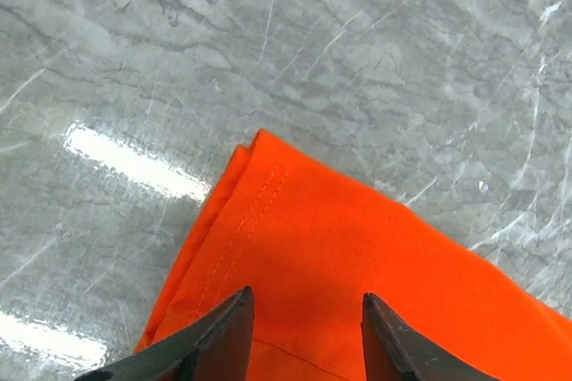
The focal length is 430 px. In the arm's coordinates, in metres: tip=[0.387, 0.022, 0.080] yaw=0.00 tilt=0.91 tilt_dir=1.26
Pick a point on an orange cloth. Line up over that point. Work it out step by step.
Orange cloth: pixel (289, 228)
Where the gripper would land: (264, 283)
Error right in the image ≈ 0.012 m
Error up in the image ≈ 0.027 m
Image right, in the arm's axes = (cos(yaw), sin(yaw)) = (cos(0.00), sin(0.00)) = (1.000, 0.000)
Image up, in the arm's axes = (-sin(yaw), cos(yaw)) = (0.000, 1.000)
Move = error right × image right + error up × image up = 0.012 × (1.000, 0.000) + 0.027 × (0.000, 1.000) = (0.012, 0.027) m
Target = tip + move = (0.387, 0.022) + (0.012, 0.027) = (0.399, 0.049) m
Distance to move = √(0.012² + 0.027²) = 0.030 m
Already lined up (within 0.02 m)? 0.030 ≥ 0.02, so no
